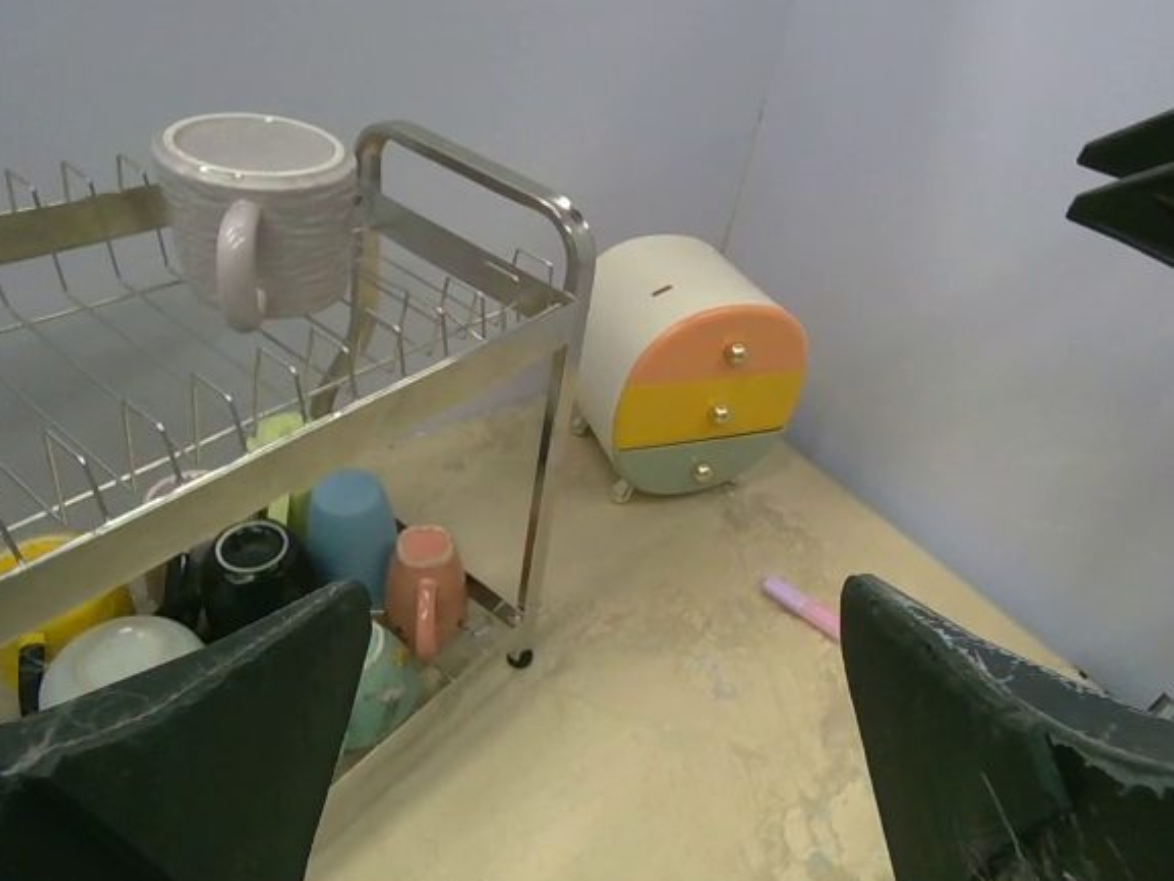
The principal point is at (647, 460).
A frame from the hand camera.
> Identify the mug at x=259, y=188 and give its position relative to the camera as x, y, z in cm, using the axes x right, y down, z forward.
(-19.7, -13.8, 39.9)
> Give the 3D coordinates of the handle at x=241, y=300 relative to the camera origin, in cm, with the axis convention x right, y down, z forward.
(-20.9, -8.3, 40.4)
